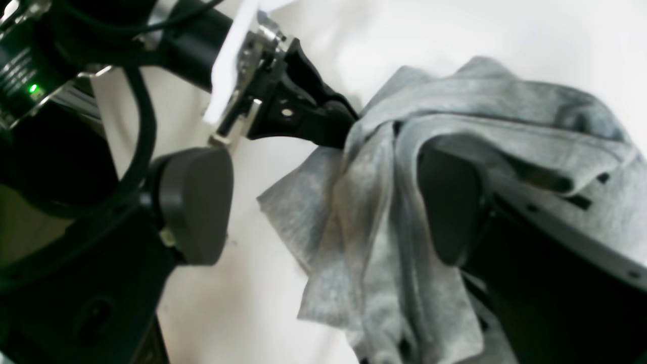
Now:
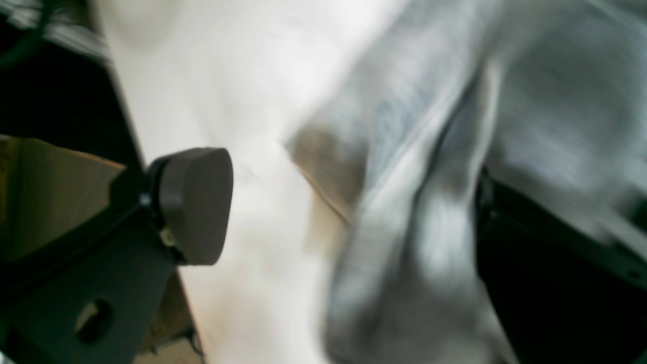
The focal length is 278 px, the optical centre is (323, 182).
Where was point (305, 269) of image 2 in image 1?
[272, 326]
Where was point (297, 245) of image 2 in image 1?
[266, 307]
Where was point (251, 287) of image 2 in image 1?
[228, 342]
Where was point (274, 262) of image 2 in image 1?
[248, 320]
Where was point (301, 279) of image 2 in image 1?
[268, 335]
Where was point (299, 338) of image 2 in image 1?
out of view
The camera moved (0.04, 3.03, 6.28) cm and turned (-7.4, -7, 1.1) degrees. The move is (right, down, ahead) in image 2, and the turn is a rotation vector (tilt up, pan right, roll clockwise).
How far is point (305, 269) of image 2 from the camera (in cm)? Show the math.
Same point in image 1: (272, 326)
Lens distortion: small
Without the rotation = (272, 326) rotated by (7.4, 7, -1.1) degrees = (311, 282)
Shift in y = 282 - 269 = 13 px
Pixels from centre = 282 - 182 = 100 px
Depth = (focal length * move down - pixels from centre * move ahead) / shift = (278 * 3.03 - 100 * 6.28) / 13 = (842.34 - 628) / 13 = 214.34 / 13 = 16.5 cm
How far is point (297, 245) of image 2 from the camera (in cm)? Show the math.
Same point in image 1: (266, 307)
Lens distortion: small
Without the rotation = (266, 307) rotated by (7.4, 7, -1.1) degrees = (304, 265)
Shift in y = 265 - 245 = 20 px
Pixels from centre = 265 - 182 = 83 px
Depth = (focal length * move down - pixels from centre * move ahead) / shift = (278 * 3.03 - 83 * 6.28) / 20 = (842.34 - 521.24) / 20 = 321.1 / 20 = 16.1 cm
